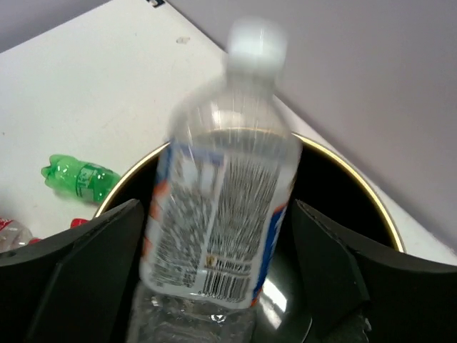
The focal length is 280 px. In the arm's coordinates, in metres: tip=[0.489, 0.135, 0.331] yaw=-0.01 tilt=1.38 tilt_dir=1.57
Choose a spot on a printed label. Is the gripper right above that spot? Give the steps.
Printed label: at (211, 235)
Where the gripper would land: (216, 206)
Gap right in the picture ≈ -0.002 m
Gap up in the picture ≈ -0.019 m
Picture right, in the arm's axes = (cos(yaw), sin(yaw)) = (cos(-0.01), sin(-0.01)) = (1.000, -0.010)
Picture up, in the arm's axes = (-sin(yaw), cos(yaw)) = (0.010, 1.000)
Move = gap right * picture right + gap up * picture up = -0.002 * (1.000, -0.010) + (-0.019) * (0.010, 1.000) = (-0.002, -0.019) m
Goal = tip + move = (0.489, 0.135) + (-0.002, -0.019) = (0.487, 0.116) m
Distance to move = sqrt((-0.002)^2 + (-0.019)^2) = 0.019 m
Lined up (within 0.02 m)? 0.019 < 0.02, so yes
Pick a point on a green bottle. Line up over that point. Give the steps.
Green bottle: at (86, 180)
Where the gripper would land: (216, 206)
Gap right in the picture ≈ -0.237 m
Gap up in the picture ≈ 0.149 m
Picture right, in the arm's axes = (cos(yaw), sin(yaw)) = (cos(-0.01), sin(-0.01)) = (1.000, -0.010)
Picture up, in the arm's axes = (-sin(yaw), cos(yaw)) = (0.010, 1.000)
Move = gap right * picture right + gap up * picture up = -0.237 * (1.000, -0.010) + 0.149 * (0.010, 1.000) = (-0.236, 0.151) m
Goal = tip + move = (0.489, 0.135) + (-0.236, 0.151) = (0.253, 0.286) m
Distance to move = sqrt((-0.236)^2 + 0.151^2) = 0.280 m
Lined up before moving (within 0.02 m)? 0.280 >= 0.02, so no
